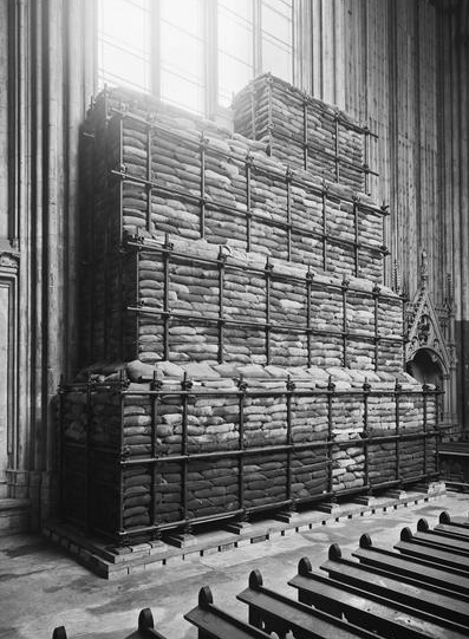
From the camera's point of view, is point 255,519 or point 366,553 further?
point 255,519

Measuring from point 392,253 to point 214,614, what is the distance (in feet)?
44.6

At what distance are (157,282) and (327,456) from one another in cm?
385

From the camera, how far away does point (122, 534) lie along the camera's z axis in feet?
19.0

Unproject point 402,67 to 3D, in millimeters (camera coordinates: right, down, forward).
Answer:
(5340, -8008, 16541)

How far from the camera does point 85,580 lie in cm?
539

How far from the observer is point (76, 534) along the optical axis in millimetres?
6600

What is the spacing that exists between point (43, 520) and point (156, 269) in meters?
3.85

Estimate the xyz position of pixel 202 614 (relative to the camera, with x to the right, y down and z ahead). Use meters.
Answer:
(-0.20, 1.81, 3.24)

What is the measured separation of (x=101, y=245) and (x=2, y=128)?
2.32m

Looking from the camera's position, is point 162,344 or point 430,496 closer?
point 162,344

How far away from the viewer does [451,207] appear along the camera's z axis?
59.8ft

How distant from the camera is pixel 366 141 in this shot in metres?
15.1

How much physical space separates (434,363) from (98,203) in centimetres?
1217

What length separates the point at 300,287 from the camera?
350 inches

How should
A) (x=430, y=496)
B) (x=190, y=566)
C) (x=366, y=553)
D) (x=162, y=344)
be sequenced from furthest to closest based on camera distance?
1. (x=430, y=496)
2. (x=162, y=344)
3. (x=190, y=566)
4. (x=366, y=553)

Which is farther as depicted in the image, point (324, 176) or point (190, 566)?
point (324, 176)

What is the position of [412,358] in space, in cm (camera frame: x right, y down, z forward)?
(540, 118, 1581)

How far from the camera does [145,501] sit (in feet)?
20.2

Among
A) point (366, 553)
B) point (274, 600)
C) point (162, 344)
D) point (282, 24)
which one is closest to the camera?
point (274, 600)

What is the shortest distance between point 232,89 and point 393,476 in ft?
28.4

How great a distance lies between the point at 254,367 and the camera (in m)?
7.84

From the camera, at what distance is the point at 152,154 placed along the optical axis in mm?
7523
